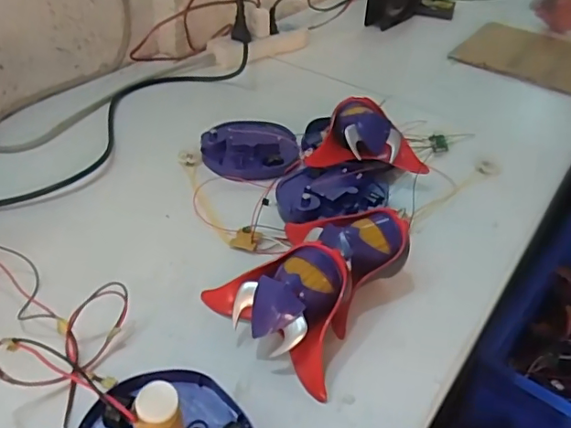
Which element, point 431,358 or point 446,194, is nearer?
point 431,358

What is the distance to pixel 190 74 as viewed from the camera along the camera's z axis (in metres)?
0.780

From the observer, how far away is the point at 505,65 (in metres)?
0.867

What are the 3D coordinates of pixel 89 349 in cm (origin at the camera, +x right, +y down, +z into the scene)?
(-14.8, 10.3, 40.7)

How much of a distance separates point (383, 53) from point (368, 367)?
65.5cm

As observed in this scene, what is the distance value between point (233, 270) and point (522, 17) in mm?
846

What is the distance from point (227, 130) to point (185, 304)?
24.0 centimetres

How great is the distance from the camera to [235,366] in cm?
39.9

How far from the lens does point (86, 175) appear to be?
0.566m

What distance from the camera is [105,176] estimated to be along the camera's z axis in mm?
568

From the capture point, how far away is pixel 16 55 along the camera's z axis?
645 millimetres

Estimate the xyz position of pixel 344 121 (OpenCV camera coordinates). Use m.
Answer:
(0.063, -0.099, 0.575)

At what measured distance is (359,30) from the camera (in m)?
0.949

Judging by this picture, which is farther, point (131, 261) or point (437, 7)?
point (437, 7)

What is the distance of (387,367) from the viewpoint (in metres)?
0.413

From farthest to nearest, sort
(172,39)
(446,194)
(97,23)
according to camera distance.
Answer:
1. (172,39)
2. (97,23)
3. (446,194)

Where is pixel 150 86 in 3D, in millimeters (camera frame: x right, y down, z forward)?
(-185, -175, 738)

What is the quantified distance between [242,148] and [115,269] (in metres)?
0.199

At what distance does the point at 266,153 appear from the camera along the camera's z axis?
592 millimetres

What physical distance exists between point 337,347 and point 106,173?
31.4cm

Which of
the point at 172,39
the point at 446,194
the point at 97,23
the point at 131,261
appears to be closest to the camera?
the point at 131,261

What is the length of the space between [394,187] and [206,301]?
0.832ft

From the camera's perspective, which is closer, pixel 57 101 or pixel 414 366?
pixel 414 366
